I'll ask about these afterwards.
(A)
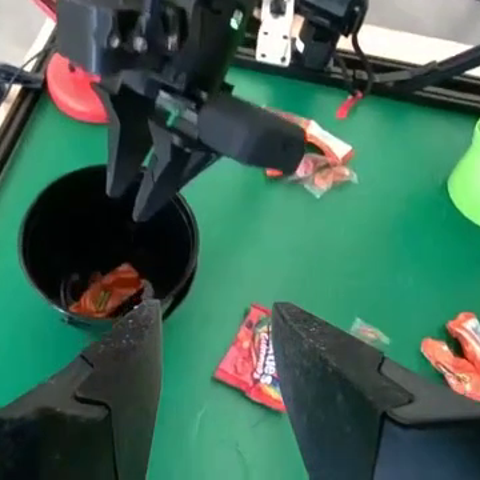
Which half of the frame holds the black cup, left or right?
left

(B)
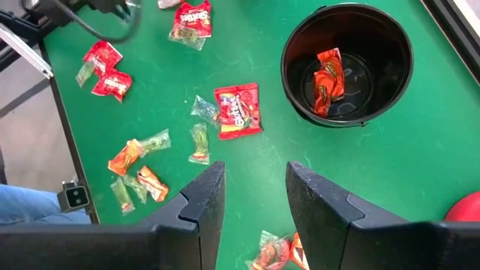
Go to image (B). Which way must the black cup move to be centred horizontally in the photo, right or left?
left

